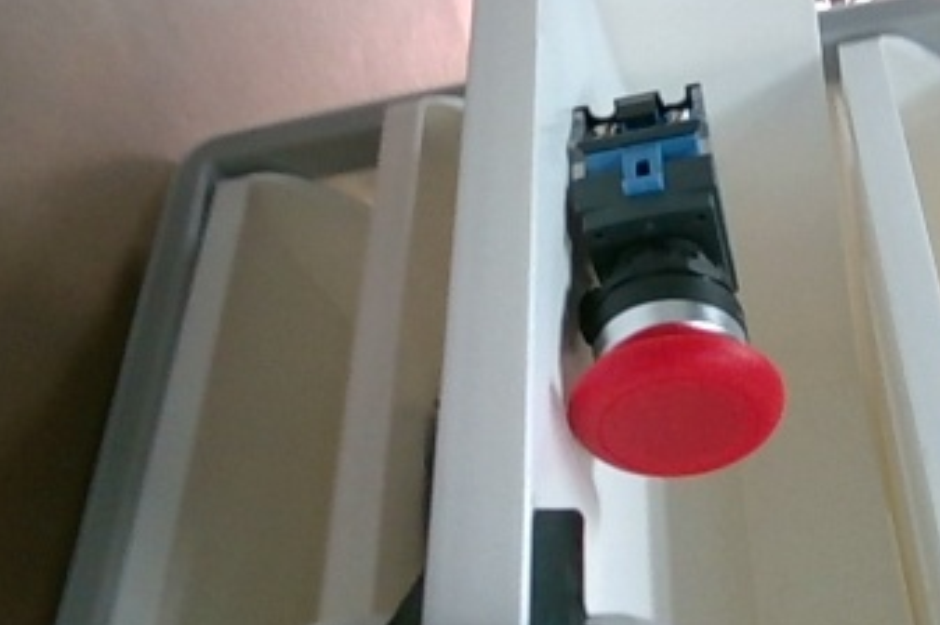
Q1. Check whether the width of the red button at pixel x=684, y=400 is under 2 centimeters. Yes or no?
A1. no

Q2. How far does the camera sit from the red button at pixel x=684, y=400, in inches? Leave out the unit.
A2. 7.8

